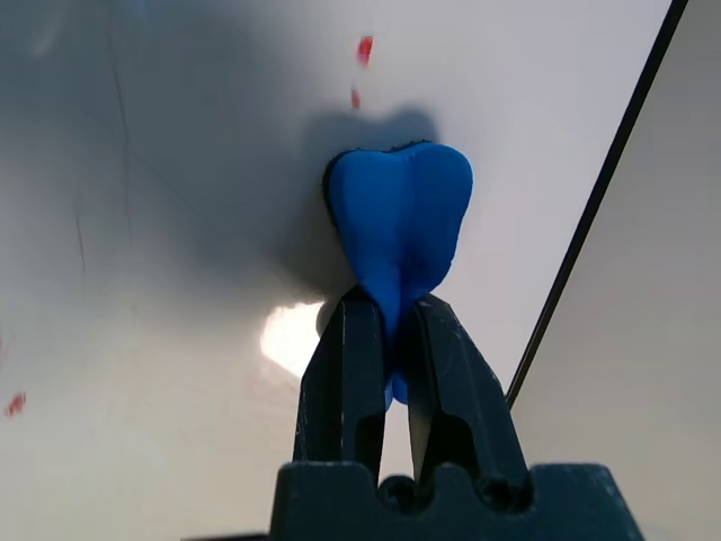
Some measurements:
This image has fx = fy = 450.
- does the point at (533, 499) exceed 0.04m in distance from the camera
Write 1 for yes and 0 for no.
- 1
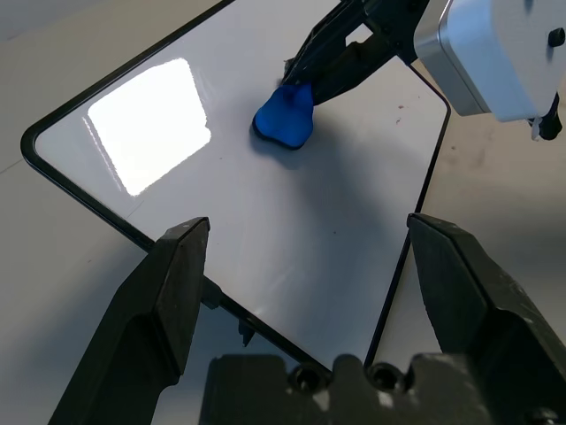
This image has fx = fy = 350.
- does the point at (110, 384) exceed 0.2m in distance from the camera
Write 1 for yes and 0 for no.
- 0
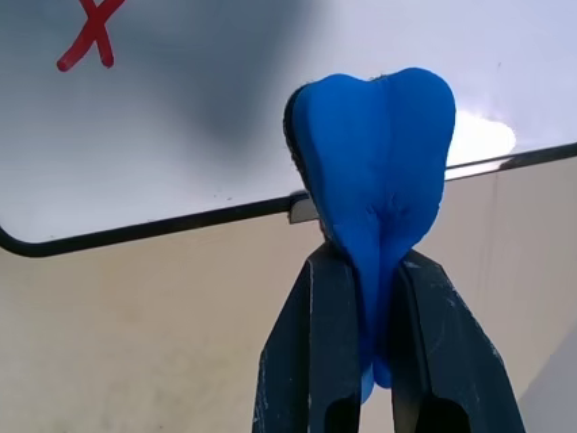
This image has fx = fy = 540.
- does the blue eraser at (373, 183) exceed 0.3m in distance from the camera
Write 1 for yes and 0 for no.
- 0
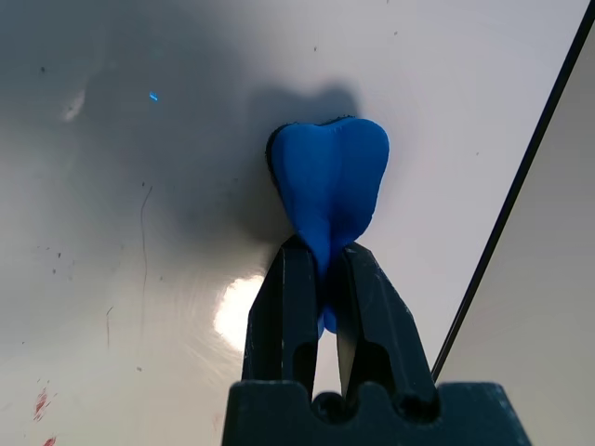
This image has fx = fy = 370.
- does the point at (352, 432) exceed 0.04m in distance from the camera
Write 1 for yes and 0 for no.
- 1
